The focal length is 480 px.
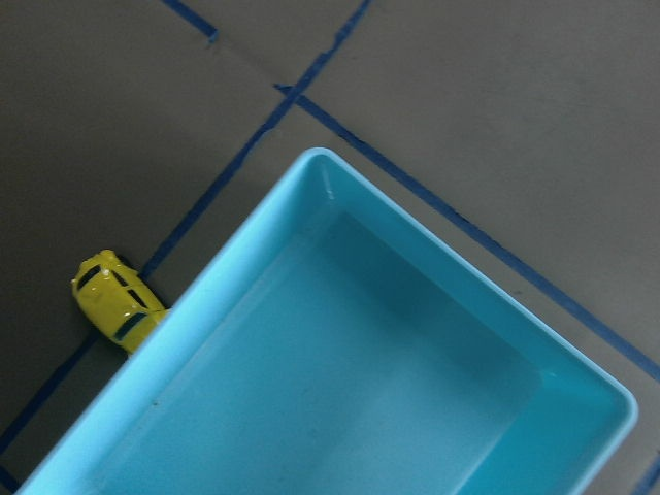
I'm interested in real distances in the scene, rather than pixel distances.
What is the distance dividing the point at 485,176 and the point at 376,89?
12.0cm

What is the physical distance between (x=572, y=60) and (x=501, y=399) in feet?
0.959

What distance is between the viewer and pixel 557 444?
0.313 m

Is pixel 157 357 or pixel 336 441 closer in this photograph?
pixel 157 357

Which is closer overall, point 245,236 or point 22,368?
point 245,236

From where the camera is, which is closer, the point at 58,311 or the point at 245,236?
the point at 245,236

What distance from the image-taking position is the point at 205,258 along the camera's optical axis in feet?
1.327

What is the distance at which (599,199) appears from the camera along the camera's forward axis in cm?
39.4

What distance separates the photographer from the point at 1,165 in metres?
0.423

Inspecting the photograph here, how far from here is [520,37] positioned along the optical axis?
0.414 m

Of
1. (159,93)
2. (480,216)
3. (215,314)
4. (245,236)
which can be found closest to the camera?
(245,236)

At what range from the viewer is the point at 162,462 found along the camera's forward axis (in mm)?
384

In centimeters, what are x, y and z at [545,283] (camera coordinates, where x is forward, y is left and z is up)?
(38.8, -17.4, -3.0)

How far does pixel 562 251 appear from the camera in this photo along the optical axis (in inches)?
15.37

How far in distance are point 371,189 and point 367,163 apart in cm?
11.4

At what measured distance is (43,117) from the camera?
42.7 centimetres

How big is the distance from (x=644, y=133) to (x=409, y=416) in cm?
30.5

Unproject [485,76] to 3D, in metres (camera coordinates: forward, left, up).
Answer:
(0.411, -0.133, 0.146)

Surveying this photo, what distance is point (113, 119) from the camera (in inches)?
16.65

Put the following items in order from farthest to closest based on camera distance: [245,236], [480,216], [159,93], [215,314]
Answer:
[159,93]
[480,216]
[215,314]
[245,236]

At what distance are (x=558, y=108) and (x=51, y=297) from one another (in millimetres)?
462

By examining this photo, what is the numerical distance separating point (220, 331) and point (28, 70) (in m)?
0.298

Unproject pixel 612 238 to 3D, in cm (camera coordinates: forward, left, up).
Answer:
(39.0, -23.0, 0.6)
